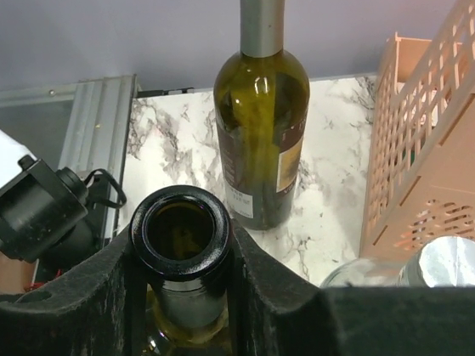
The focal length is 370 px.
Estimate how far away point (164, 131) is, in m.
0.518
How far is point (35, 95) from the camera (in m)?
0.588
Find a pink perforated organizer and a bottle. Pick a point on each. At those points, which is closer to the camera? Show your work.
Pink perforated organizer: pixel (464, 167), depth: about 22.7 cm
Bottle: pixel (262, 87), depth: about 25.5 cm
Depths: 22.7 < 25.5
Closer: pink perforated organizer
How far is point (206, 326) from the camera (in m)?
0.141
